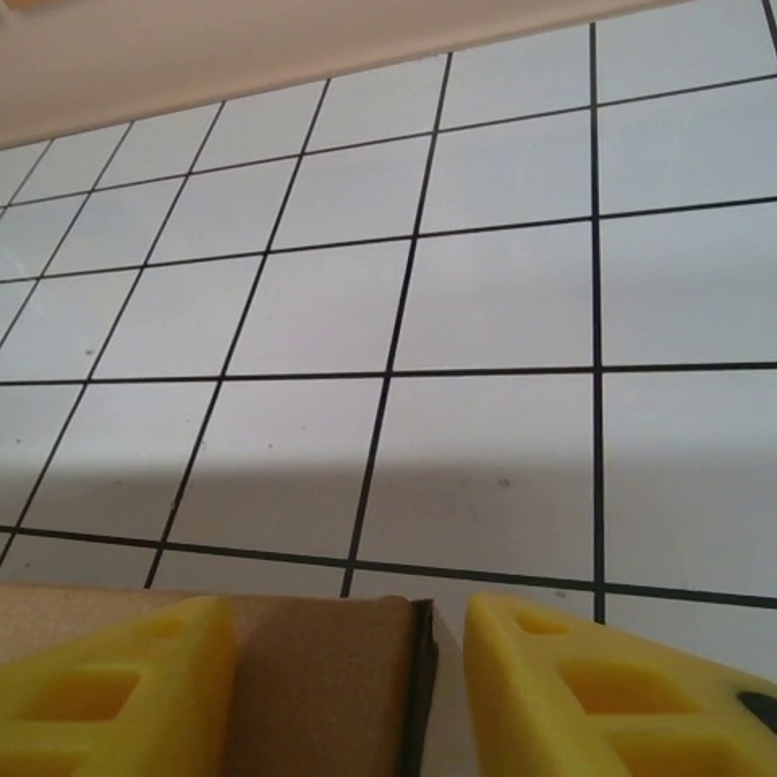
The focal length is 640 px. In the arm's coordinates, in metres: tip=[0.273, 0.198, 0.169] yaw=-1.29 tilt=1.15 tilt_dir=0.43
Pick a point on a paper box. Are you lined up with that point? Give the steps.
Paper box: at (321, 682)
Spot straight below the gripper: (352, 634)
Error right in the image ≈ -0.005 m
Error up in the image ≈ -0.006 m
Image right, in the arm's axes = (cos(yaw), sin(yaw)) = (cos(-1.29), sin(-1.29)) = (0.277, -0.961)
Image up, in the arm's axes = (-sin(yaw), cos(yaw)) = (0.961, 0.277)
Move = error right × image right + error up × image up = -0.005 × (0.277, -0.961) + (-0.006) × (0.961, 0.277) = (-0.007, 0.003) m
Target = tip + move = (0.273, 0.198) + (-0.007, 0.003) = (0.266, 0.201) m
Distance to move = √((-0.007)² + 0.003²) = 0.008 m
Lined up (within 0.02 m)? 0.008 < 0.02, so yes
